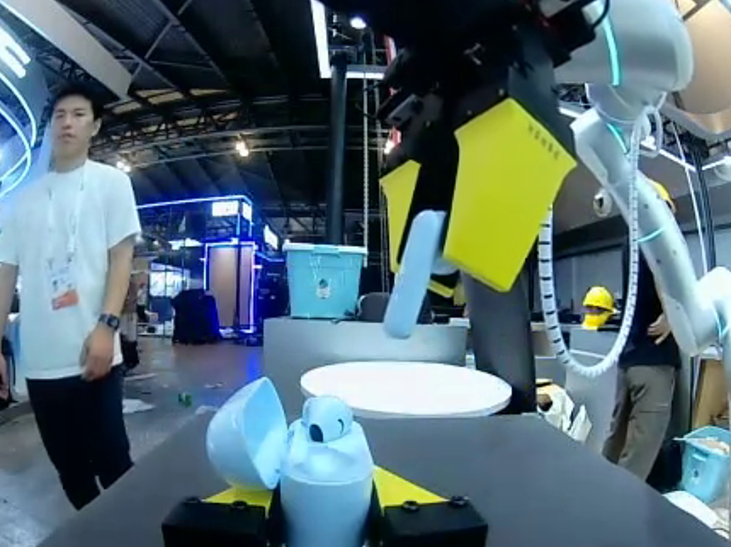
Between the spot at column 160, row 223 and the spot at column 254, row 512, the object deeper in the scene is the spot at column 160, row 223.
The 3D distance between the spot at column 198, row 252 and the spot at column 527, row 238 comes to five hundred ninety-seven centimetres.
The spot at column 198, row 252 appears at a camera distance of five hundred thirty-seven centimetres.
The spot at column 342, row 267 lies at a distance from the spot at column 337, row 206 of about one hundred fifty-six centimetres.
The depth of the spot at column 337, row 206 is two hundred ninety-eight centimetres.
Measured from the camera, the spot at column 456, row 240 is seven centimetres away.
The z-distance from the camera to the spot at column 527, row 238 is eight centimetres.
